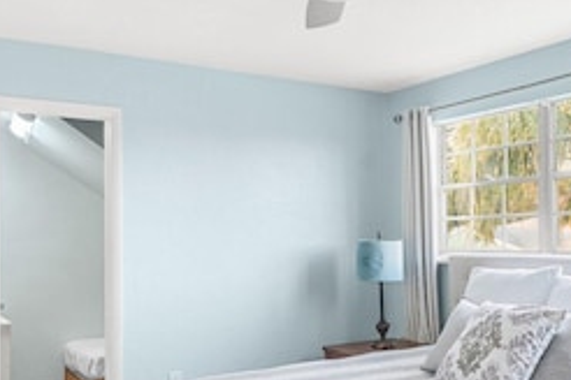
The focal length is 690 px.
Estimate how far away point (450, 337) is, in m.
3.258
